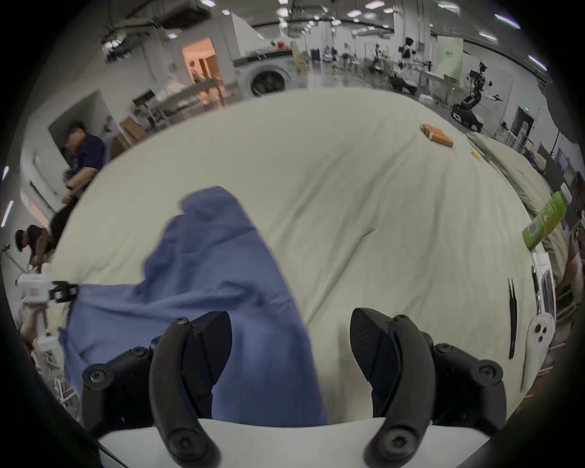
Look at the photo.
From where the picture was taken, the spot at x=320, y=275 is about 166 millimetres away.
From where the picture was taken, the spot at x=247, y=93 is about 1347 millimetres away.
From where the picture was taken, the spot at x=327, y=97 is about 477 millimetres away.
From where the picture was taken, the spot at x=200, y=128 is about 453 millimetres away.
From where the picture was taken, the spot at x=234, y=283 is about 160 millimetres away.
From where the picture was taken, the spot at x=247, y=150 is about 310 millimetres away.
